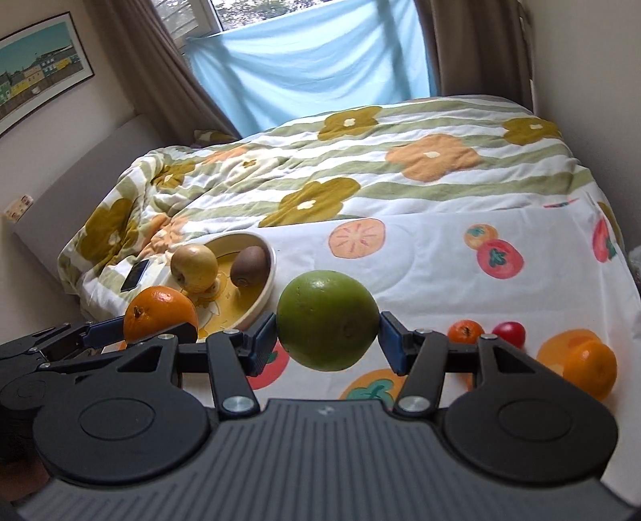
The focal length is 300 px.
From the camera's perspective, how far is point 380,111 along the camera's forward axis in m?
1.117

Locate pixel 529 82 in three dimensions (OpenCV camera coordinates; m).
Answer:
(0.979, -0.822, 0.953)

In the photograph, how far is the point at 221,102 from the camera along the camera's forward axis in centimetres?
157.8

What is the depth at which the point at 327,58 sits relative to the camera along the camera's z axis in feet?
4.310

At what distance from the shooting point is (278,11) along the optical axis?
1.160 meters

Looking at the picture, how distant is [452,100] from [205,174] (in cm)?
109.7

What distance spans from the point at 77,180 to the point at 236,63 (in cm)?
107.1

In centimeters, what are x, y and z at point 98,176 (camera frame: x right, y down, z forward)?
(-111.4, -40.3, 114.4)

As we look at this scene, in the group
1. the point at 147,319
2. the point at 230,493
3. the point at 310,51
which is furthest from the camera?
the point at 310,51

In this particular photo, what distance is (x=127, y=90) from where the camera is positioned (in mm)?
1355

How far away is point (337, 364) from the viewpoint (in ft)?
0.416

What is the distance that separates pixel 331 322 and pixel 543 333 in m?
0.252

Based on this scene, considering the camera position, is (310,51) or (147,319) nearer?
(147,319)

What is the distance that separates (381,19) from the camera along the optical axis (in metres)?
1.107

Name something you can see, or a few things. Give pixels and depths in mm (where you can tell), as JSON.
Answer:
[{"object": "red tomato", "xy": [509, 333]}, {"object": "bowl", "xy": [269, 281], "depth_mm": 353}, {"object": "orange", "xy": [160, 315], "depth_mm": 183}, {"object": "big green fruit", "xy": [327, 321], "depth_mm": 120}, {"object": "small tangerine", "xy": [465, 332], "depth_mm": 240}]

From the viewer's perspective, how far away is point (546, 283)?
0.266 m

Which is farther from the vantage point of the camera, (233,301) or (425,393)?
(233,301)

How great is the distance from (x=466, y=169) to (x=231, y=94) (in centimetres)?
143.4
